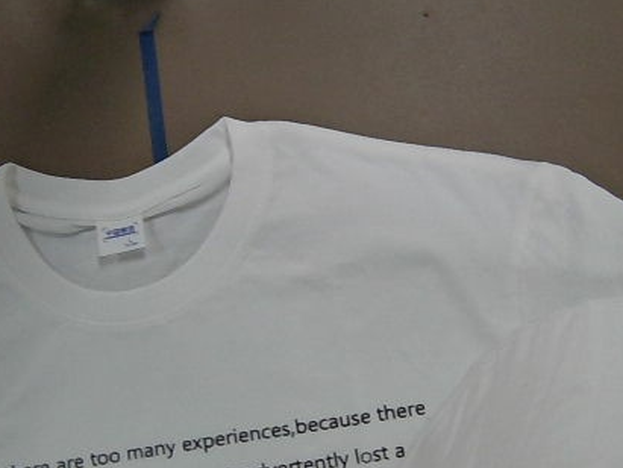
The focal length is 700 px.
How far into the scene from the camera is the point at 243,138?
458mm

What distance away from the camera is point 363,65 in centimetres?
46.8

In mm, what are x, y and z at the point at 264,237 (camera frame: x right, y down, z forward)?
(-30, 2, 446)

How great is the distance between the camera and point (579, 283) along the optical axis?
43.5 cm

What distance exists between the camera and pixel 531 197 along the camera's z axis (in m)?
0.45

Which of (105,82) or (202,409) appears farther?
(105,82)

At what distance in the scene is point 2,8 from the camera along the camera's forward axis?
1.583 feet

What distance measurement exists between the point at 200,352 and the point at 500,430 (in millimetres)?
185

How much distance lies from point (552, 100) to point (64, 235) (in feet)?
1.07

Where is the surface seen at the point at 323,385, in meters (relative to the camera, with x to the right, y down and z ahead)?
(0.007, 0.093, 0.425)

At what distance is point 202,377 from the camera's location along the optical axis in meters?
0.43

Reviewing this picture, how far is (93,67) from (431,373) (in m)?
0.30

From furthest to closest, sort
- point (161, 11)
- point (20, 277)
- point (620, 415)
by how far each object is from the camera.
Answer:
1. point (161, 11)
2. point (20, 277)
3. point (620, 415)

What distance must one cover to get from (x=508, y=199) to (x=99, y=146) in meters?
0.27

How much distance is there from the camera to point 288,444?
41.8 cm

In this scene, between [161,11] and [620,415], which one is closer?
[620,415]

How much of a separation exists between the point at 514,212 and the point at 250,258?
0.547ft

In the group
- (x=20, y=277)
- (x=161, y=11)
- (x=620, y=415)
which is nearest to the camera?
(x=620, y=415)

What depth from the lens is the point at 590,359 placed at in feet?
1.36

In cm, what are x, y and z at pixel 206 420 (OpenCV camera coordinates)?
(-6.4, 11.5, 42.2)

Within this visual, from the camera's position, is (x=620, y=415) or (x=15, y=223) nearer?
(x=620, y=415)

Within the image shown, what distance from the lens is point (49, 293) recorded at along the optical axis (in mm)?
442

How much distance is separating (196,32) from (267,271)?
0.558 ft
